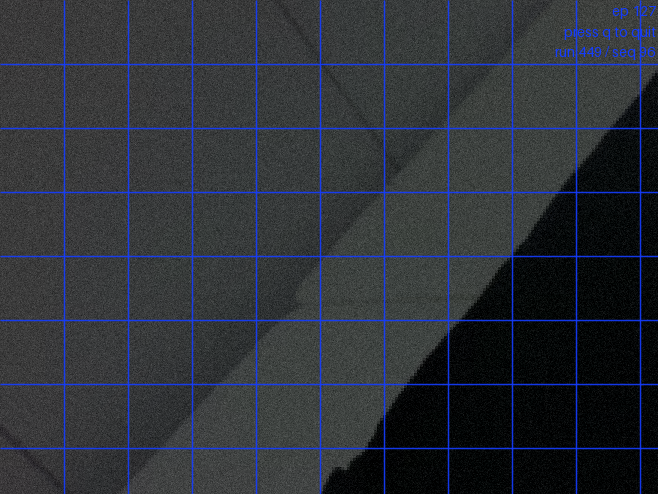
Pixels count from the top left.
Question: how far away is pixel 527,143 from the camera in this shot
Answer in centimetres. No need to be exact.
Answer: 76 cm.

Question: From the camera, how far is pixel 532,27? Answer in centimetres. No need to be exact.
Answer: 98 cm.

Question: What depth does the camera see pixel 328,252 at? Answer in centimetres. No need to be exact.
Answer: 85 cm.

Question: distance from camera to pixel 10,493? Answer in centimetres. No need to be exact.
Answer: 77 cm.

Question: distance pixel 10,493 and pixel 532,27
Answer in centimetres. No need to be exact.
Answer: 62 cm.

